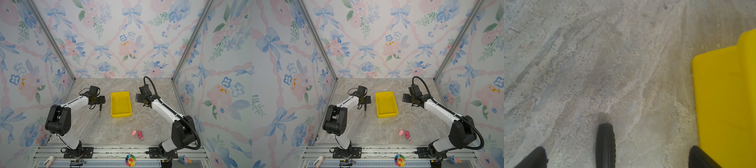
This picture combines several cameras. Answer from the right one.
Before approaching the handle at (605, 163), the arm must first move 11 mm to the left and 54 mm down.
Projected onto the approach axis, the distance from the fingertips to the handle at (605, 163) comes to 30 mm.
